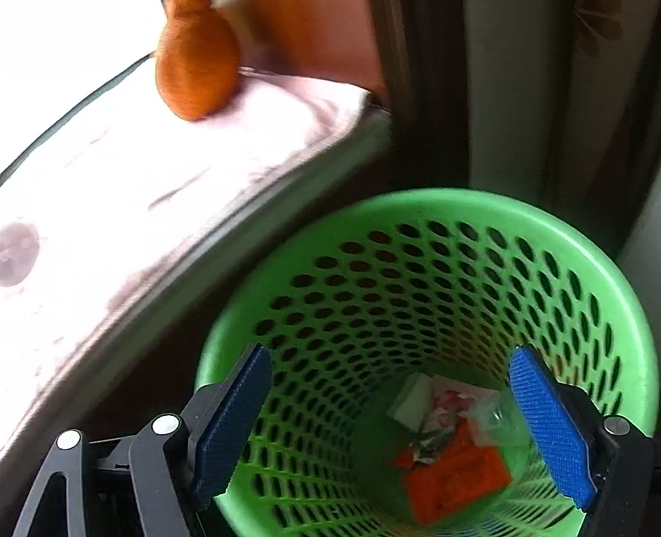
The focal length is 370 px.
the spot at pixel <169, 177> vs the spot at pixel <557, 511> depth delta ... 15.6cm
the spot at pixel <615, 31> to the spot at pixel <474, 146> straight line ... 25.0cm
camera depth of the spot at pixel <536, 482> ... 24.2cm
